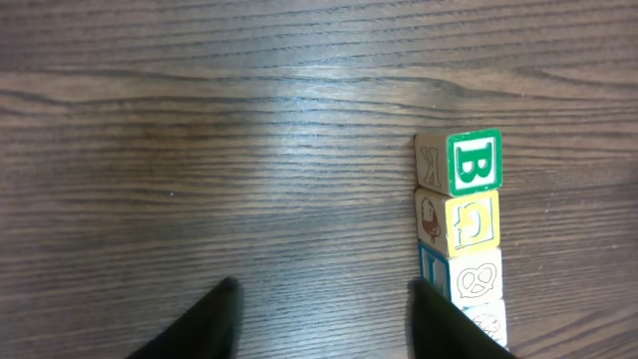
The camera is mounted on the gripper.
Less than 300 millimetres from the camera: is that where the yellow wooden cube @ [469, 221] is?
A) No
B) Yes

B

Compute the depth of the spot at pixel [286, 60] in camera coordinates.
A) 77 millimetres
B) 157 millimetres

B

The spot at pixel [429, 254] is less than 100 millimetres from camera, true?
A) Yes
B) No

B

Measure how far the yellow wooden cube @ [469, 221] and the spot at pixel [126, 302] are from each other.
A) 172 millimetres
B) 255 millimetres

A

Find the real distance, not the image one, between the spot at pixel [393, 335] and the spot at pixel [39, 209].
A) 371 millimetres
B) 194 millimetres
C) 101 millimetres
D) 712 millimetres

B

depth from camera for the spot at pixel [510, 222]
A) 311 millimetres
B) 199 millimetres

B

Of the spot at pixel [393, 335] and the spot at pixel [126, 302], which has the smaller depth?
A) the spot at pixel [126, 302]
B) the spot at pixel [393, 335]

A

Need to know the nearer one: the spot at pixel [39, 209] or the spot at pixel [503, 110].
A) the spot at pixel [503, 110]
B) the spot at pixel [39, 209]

B

